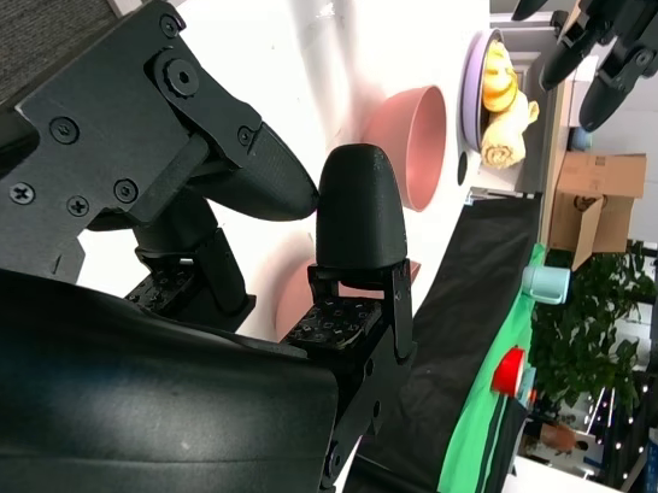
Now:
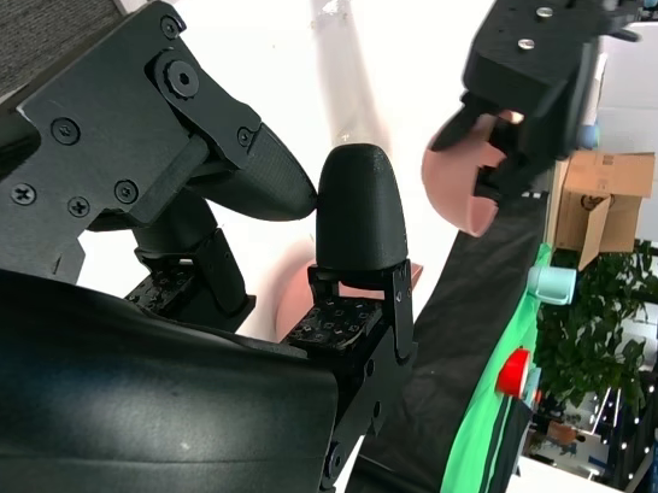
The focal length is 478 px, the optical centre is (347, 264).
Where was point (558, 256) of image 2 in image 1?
[552, 256]
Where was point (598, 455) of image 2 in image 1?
[593, 454]
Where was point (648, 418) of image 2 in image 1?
[642, 418]
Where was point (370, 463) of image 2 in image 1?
[367, 462]
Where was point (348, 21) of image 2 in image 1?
[346, 23]
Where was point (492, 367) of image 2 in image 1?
[487, 366]
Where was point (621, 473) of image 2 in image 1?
[616, 472]
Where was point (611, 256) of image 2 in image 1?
[604, 256]
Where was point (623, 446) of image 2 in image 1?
[618, 446]
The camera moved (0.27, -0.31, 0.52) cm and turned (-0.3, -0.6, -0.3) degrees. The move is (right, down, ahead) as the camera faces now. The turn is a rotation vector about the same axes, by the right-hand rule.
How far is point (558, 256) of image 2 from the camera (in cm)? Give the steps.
Match in image 1: (552, 256)
Lens distortion: small
Corrected for the turn = (552, 256) rotated by (0.3, 0.6, 0.3) degrees = (558, 255)
Shift in y = 255 - 256 = -1 px, too small to triangulate
Depth ~ 204.6 cm
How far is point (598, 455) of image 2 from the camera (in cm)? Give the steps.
Match in image 1: (593, 454)
Lens distortion: small
Corrected for the turn = (593, 454) rotated by (0.3, 0.6, 0.3) degrees = (598, 453)
Shift in y = 453 - 455 = -2 px, too small to triangulate
Depth ~ 445.2 cm
